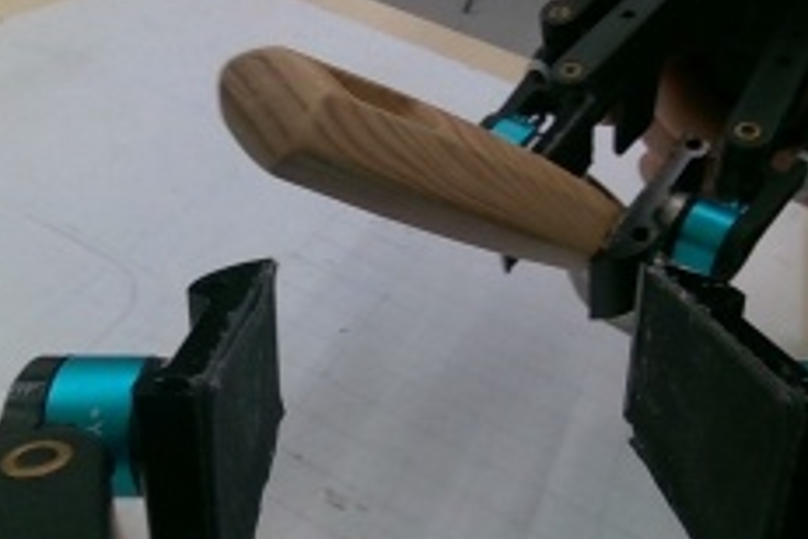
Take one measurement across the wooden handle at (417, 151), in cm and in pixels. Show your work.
True size ≈ 1.6 cm
Edges: (392, 217), (434, 109)
Size in the image = √((434 - 392)² + (217 - 109)²) = 116 px
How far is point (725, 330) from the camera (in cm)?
8.1
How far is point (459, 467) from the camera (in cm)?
28.7
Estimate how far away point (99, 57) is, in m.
0.47
